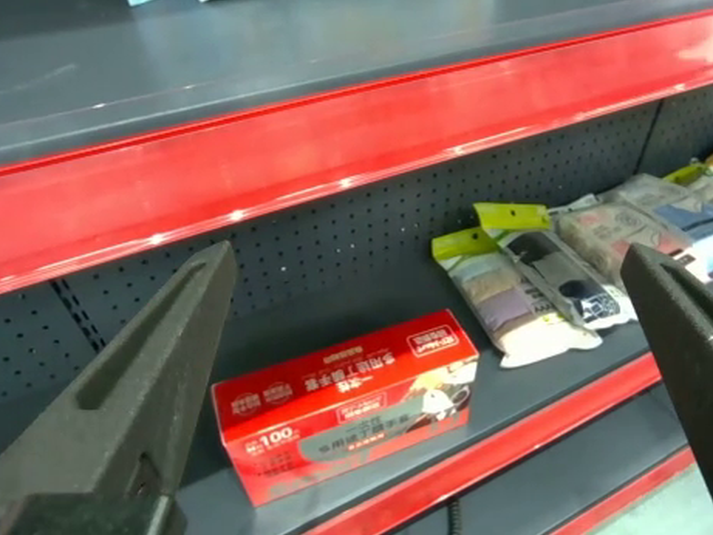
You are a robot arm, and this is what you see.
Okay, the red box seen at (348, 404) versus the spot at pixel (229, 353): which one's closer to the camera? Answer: red box seen at (348, 404)
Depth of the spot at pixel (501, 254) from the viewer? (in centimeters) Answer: 69.4
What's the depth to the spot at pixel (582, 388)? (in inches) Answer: 22.7
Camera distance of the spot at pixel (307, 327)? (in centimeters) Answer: 67.7
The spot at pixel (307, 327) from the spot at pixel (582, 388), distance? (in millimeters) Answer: 356
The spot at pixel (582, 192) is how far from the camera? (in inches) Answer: 32.2
